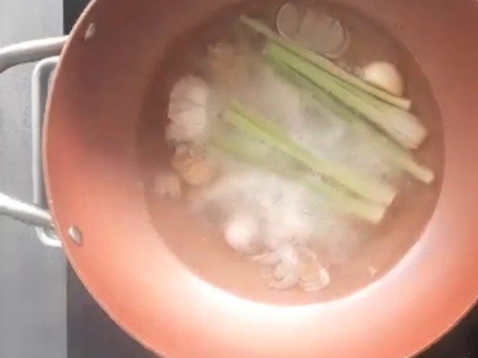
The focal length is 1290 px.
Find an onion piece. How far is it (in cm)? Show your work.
Position in the image: (312, 29)
Opposite edges: (277, 12), (347, 46)
Size in pixels = sqrt((347 - 277)^2 + (46 - 12)^2) = 78 px
Physical size: about 4.6 cm
Distance = focal length * physical size / size in pixels = 1290 * 4.6 / 78 = 76.1 cm
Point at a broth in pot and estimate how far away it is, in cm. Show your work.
Position in the image: (291, 149)
Opposite edges: (221, 15), (358, 288)
Size in pixels = sqrt((358 - 221)^2 + (288 - 15)^2) = 305 px
Physical size: about 18.2 cm
Distance = focal length * physical size / size in pixels = 1290 * 18.2 / 305 = 77.0 cm
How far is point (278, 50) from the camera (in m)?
0.765
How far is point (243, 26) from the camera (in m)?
0.767
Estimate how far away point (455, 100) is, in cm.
74.8
